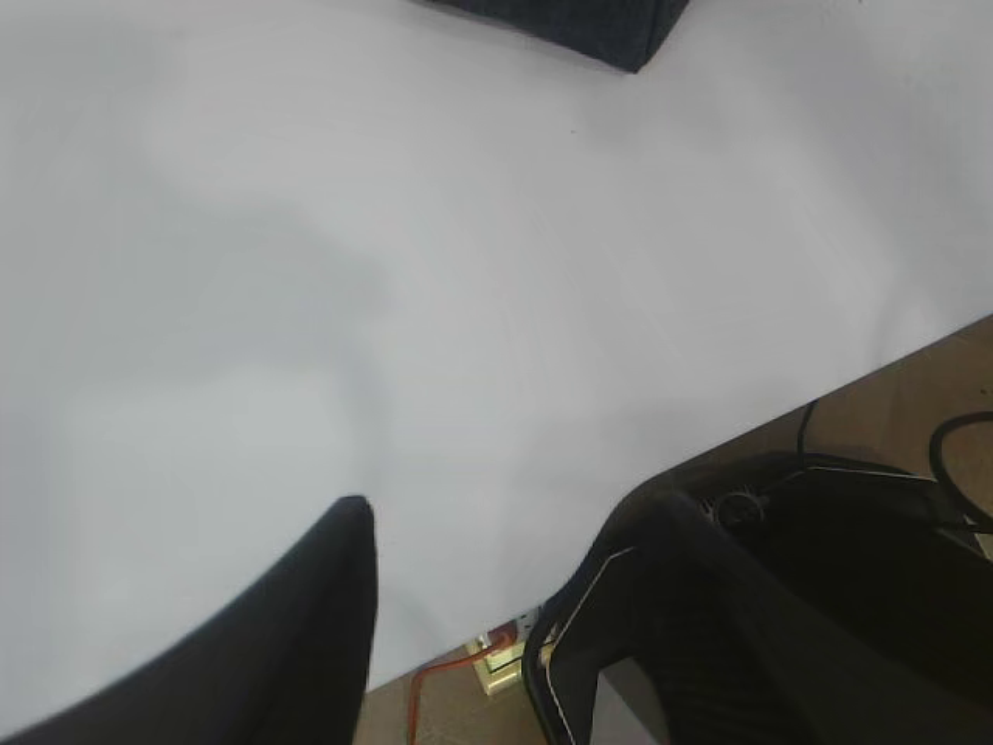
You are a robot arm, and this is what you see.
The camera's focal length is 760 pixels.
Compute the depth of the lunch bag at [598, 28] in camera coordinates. 33.4 centimeters
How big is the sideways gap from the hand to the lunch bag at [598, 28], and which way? 4.0 centimeters right
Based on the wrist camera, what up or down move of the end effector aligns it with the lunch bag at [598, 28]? 8.2 centimeters up
